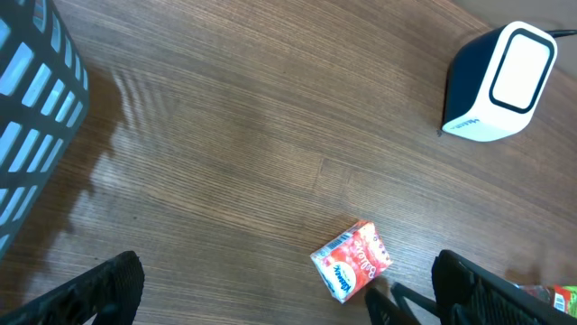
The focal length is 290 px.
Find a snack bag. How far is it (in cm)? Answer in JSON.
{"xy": [352, 260], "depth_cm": 31.1}
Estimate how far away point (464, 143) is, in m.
0.398
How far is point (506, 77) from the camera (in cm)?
33.0
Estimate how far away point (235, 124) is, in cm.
30.7
